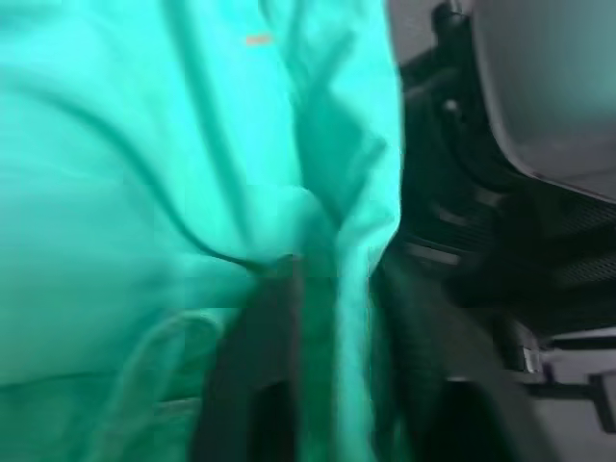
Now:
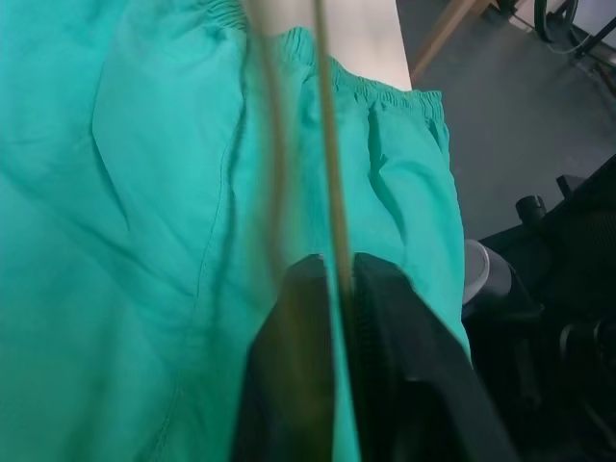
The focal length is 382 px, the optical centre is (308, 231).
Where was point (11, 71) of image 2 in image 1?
out of view
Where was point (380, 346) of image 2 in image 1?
on the gripper
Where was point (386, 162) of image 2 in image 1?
out of view
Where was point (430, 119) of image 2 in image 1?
out of view
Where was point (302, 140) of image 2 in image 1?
out of view
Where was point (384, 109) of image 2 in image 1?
out of view
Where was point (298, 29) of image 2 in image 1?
out of view
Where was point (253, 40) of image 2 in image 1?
out of view
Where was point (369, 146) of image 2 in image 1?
out of view
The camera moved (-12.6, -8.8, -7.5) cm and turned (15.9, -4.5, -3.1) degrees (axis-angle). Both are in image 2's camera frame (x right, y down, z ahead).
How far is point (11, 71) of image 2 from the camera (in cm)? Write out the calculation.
Match in image 1: out of view, so can't triangulate
Depth ~ 14.7 cm
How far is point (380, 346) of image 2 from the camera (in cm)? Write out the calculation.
Match in image 1: it moves with the camera, so can't triangulate
Depth ~ 6.5 cm
